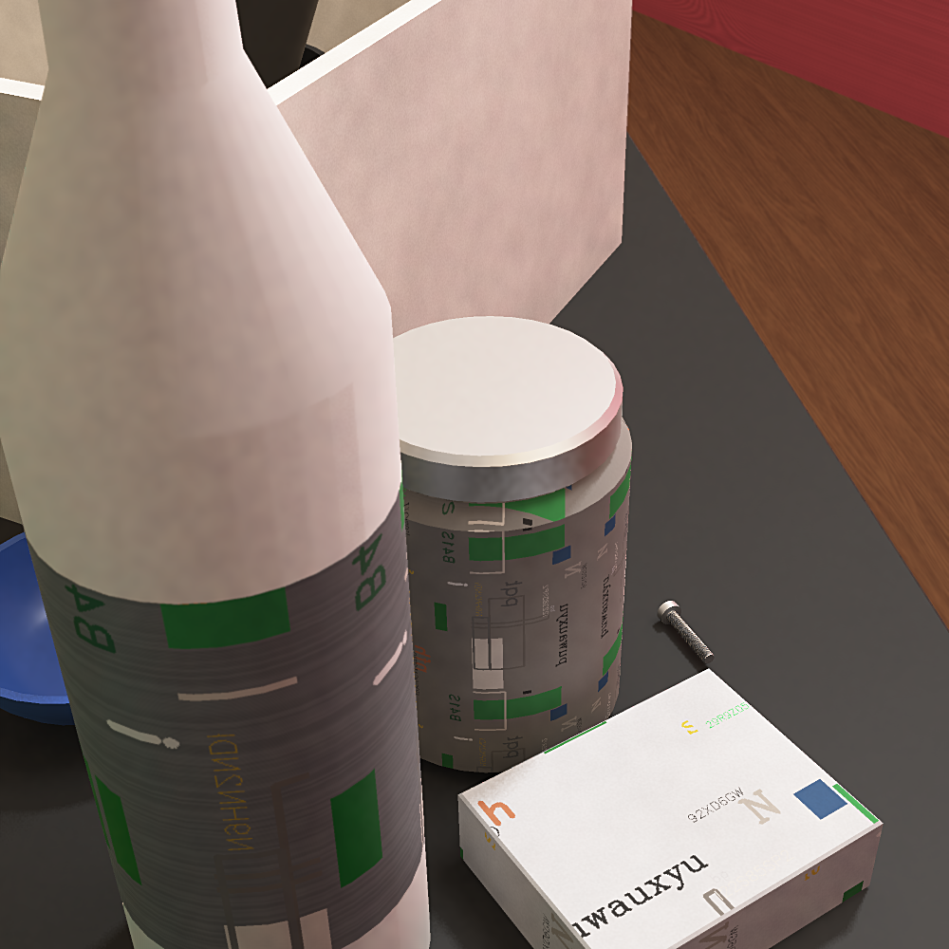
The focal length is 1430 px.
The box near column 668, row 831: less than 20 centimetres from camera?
no
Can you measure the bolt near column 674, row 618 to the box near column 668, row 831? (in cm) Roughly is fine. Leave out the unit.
11
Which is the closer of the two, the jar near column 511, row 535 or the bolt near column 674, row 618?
jar
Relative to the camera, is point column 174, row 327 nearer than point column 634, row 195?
yes
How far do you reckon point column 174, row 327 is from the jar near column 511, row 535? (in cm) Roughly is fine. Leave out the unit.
15
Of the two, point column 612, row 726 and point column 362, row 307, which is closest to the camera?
point column 362, row 307
